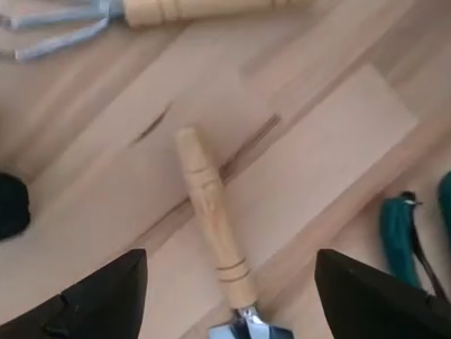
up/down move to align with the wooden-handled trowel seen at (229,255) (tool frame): 1 inch down.
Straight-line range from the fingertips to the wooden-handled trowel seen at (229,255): 3 inches.
